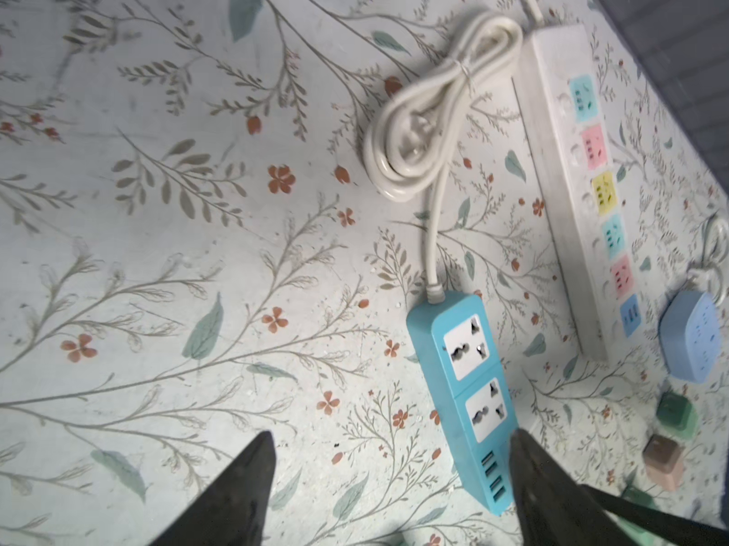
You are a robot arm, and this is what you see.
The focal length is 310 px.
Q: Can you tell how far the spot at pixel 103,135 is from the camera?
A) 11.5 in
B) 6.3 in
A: B)
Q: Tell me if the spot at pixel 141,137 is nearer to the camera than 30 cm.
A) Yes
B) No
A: A)
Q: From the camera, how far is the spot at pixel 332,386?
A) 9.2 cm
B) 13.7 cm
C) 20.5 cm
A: C)
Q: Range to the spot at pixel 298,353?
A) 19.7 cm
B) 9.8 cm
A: A)
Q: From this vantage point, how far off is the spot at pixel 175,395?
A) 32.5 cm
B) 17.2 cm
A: B)
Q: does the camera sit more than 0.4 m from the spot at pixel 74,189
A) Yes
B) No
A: B)
